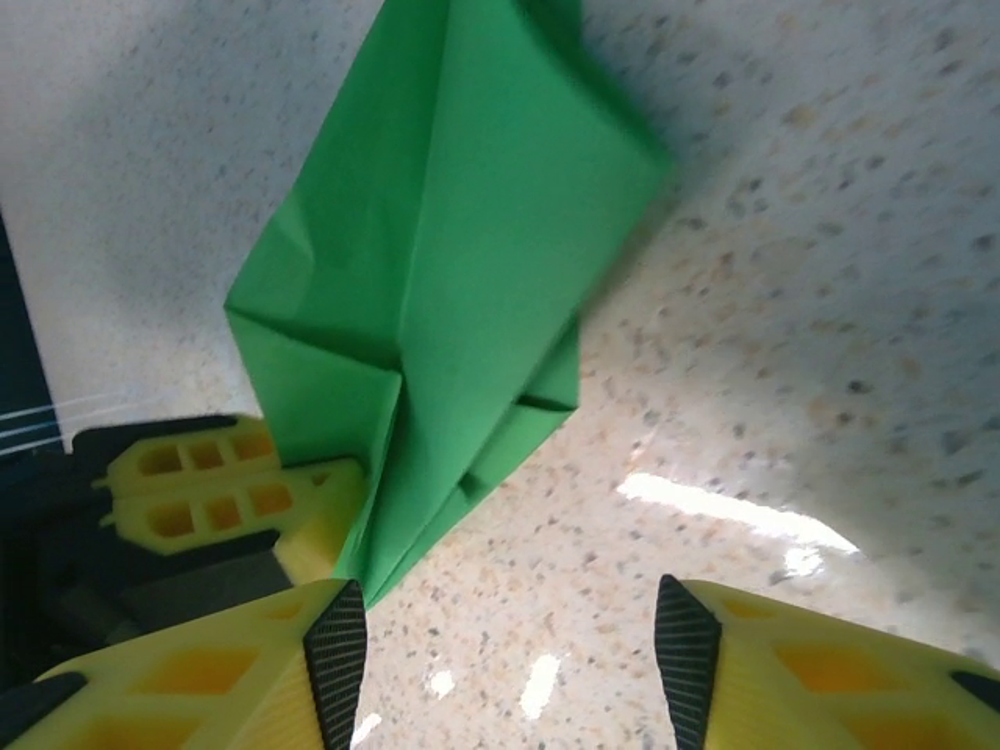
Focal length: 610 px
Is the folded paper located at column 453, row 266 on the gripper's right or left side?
Left
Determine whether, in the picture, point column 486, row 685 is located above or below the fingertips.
Below
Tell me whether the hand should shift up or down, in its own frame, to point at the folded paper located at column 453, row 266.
Up
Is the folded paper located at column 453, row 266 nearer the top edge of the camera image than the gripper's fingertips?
Yes
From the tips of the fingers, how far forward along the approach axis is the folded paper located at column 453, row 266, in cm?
Roughly 6.2 centimeters
